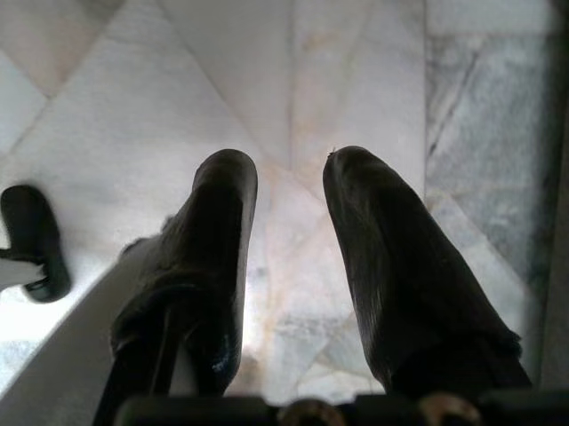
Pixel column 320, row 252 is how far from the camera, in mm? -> 669 mm
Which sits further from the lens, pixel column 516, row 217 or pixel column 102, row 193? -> pixel column 516, row 217
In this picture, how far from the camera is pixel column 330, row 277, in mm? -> 680 mm
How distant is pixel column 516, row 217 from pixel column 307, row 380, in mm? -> 533 mm
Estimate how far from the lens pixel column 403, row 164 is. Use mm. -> 674 mm
